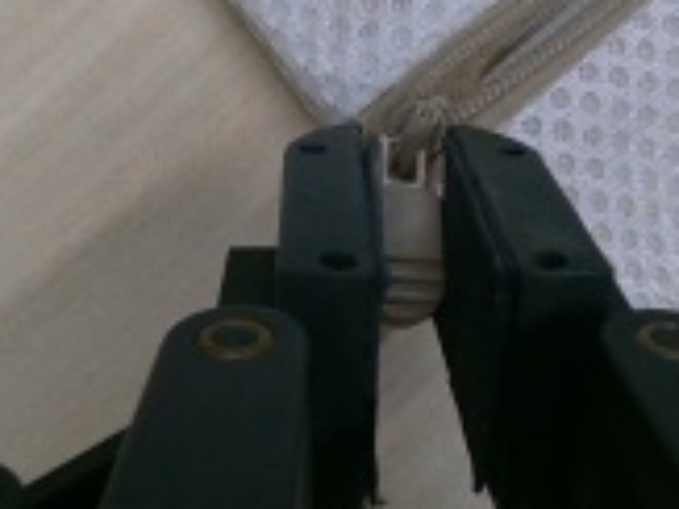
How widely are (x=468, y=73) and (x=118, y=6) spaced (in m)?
0.05

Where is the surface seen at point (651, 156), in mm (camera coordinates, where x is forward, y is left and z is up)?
(131, -45, 14)

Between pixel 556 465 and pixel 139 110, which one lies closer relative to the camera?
pixel 556 465

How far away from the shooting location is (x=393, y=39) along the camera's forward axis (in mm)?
126

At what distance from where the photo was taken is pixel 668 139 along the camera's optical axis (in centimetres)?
13.1

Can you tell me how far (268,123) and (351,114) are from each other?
12 mm

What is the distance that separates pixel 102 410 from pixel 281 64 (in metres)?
0.05

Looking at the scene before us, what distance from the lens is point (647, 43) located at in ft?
0.43

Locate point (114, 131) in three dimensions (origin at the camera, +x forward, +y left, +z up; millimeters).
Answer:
(121, 30, 17)

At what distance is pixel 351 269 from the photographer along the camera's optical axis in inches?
3.01

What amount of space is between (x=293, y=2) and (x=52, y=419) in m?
0.07

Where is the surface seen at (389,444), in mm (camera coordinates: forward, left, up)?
(123, -7, -25)

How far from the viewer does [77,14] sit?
0.12m

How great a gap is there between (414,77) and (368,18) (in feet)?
0.04

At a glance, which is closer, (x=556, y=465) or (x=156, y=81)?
(x=556, y=465)

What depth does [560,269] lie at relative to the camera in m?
0.08

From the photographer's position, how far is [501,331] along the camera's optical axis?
0.08m

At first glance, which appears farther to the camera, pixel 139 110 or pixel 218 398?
pixel 139 110

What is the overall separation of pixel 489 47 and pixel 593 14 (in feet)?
0.07

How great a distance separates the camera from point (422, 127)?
111mm

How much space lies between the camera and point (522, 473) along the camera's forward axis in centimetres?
8.1
